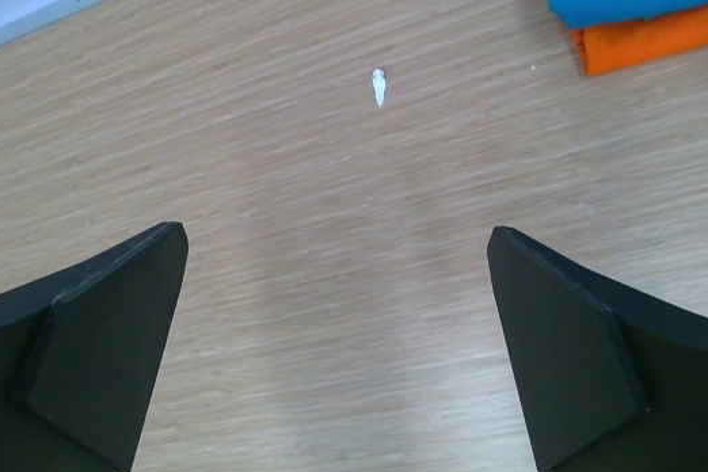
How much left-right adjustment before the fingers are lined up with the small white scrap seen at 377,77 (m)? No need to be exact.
0.03 m right

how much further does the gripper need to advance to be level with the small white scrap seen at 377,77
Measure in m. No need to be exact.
around 0.25 m

